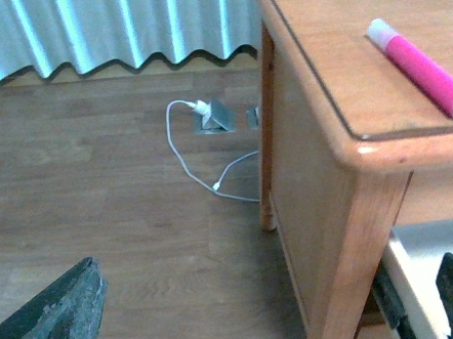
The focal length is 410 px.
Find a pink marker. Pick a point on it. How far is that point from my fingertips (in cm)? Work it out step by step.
Where the fingertips would meet: pixel (261, 279), depth ≈ 10.2 cm
Pink marker: pixel (445, 90), depth ≈ 25.5 cm
Forward = object depth − fingertip depth = 25.5 − 10.2 = 15.3 cm
Right of the fingertips ≈ 12.9 cm
Down from the fingertips ≈ -8.6 cm
Straight-line distance = √(forward² + right² + down²) = √(15.3² + 12.9² + (-8.6)²) = 21.8 cm
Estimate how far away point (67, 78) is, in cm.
146.6
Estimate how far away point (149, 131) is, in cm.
118.8
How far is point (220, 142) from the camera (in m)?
1.127
